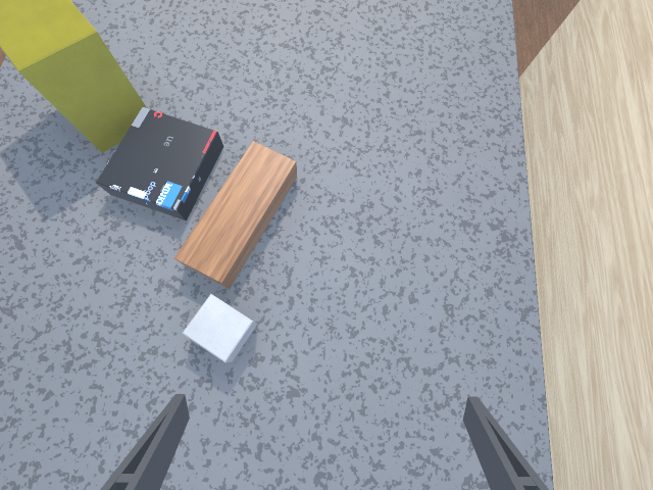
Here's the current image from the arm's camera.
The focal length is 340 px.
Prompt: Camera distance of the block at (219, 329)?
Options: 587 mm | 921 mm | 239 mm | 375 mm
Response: 239 mm

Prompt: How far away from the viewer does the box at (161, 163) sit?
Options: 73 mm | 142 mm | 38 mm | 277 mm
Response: 277 mm

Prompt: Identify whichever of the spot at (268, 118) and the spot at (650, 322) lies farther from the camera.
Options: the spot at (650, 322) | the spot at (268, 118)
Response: the spot at (650, 322)

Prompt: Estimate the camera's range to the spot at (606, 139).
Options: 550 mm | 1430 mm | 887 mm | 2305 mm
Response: 550 mm

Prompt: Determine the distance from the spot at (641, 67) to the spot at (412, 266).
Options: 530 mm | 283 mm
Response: 530 mm

